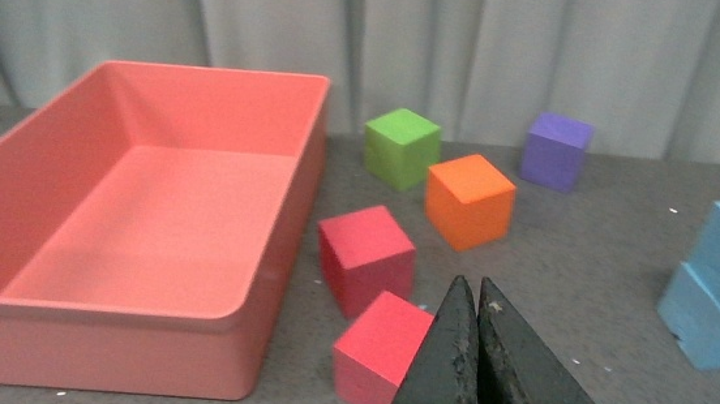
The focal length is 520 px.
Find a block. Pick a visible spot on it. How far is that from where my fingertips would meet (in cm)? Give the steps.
Where the fingertips would meet: at (469, 293), depth ≈ 10.2 cm
Block: at (367, 253), depth ≈ 40.1 cm
Ahead = object depth - fingertip depth = 40.1 - 10.2 = 29.9 cm
Right of the fingertips ≈ -4.8 cm
Down from the fingertips ≈ 2.3 cm
Distance = √(ahead² + right² + down²) = √(29.9² + (-4.8)² + 2.3²) = 30.4 cm
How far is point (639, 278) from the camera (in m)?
0.489
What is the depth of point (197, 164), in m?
0.584
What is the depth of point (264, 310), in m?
0.360
